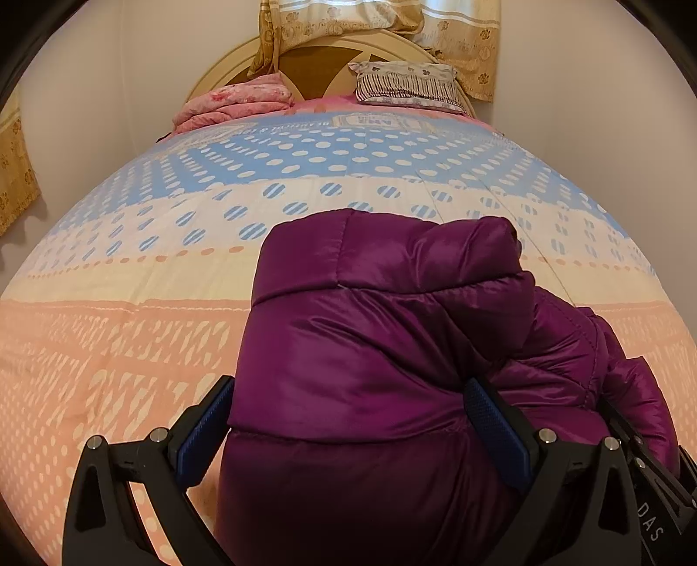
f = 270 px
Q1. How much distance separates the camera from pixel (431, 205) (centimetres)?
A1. 30.1

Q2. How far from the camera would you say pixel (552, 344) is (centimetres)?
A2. 9.5

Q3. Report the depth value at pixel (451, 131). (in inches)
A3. 25.4

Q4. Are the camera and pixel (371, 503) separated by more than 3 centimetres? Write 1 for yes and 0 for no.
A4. 1

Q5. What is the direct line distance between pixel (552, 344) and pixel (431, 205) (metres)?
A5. 0.246

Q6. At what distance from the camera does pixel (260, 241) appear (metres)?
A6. 0.245

